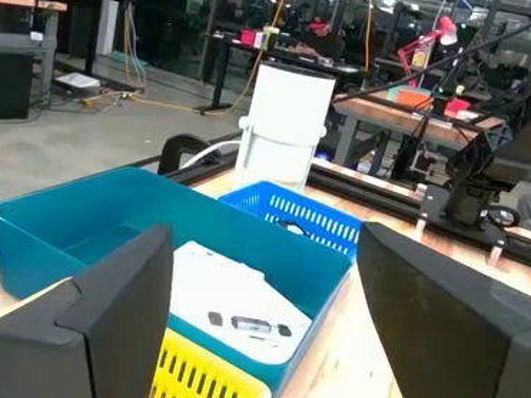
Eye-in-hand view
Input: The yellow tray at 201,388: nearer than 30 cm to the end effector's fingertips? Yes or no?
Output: yes
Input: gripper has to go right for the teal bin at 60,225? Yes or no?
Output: no
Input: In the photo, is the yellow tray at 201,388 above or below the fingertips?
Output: below
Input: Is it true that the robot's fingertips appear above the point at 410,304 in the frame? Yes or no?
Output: yes
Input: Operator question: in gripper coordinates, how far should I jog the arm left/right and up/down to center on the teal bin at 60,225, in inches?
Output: left by 6.5 in; down by 5.7 in
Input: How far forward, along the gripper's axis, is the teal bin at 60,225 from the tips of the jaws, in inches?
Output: 11.3 in
